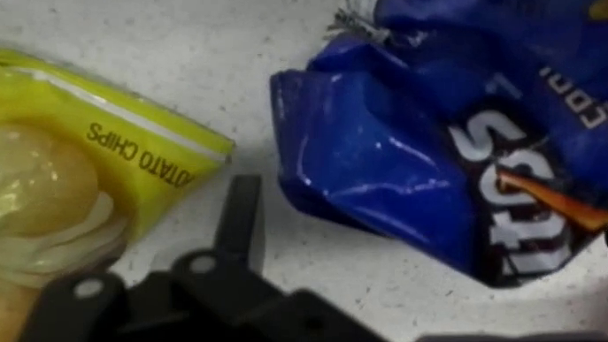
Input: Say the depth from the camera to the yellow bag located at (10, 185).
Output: About 16.6 centimeters
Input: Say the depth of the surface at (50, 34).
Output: About 18.0 centimeters
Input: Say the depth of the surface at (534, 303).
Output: About 22.8 centimeters
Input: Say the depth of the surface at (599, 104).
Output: About 11.1 centimeters
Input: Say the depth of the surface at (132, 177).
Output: About 18.3 centimeters
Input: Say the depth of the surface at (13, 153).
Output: About 16.6 centimeters
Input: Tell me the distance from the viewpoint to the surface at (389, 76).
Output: About 13.0 centimeters
